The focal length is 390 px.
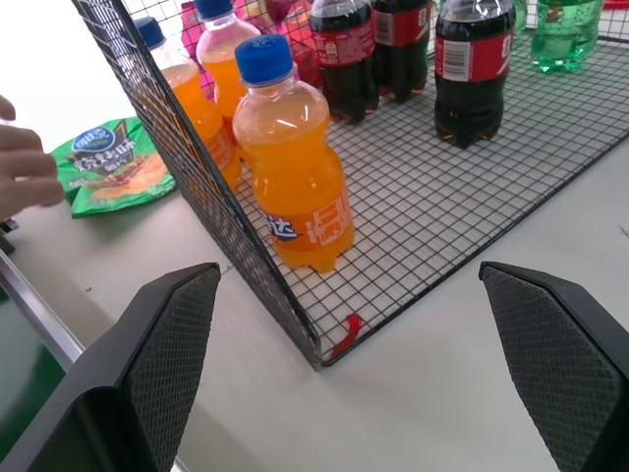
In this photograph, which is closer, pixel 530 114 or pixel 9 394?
pixel 9 394

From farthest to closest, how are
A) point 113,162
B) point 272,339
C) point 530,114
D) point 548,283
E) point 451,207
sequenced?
point 113,162 > point 530,114 > point 451,207 > point 272,339 > point 548,283

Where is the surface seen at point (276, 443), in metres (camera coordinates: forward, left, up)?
(0.213, 0.021, -0.115)

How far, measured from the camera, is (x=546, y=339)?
0.077m

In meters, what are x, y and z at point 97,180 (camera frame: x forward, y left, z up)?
(0.437, 0.247, 0.066)

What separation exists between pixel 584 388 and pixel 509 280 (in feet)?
0.105

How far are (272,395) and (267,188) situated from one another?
0.421 ft

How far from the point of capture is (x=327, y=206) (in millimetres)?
255

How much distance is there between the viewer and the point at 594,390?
0.208ft

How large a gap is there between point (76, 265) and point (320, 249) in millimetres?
246

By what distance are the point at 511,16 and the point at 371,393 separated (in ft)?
0.973

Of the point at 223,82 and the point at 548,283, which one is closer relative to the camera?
the point at 548,283

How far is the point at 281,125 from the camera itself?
0.218 m

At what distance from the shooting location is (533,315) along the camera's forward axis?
0.270ft

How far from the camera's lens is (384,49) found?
404mm

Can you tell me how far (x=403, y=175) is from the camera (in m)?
0.352

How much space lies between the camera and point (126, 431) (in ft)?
0.200

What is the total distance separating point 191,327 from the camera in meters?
0.085

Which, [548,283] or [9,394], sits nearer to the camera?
[548,283]

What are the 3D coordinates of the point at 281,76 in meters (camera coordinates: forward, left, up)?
(0.209, 0.018, 0.088)

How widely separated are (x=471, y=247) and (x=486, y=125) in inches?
5.27

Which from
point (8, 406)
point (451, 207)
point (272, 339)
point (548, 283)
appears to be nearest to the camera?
point (548, 283)

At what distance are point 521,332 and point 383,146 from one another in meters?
0.324
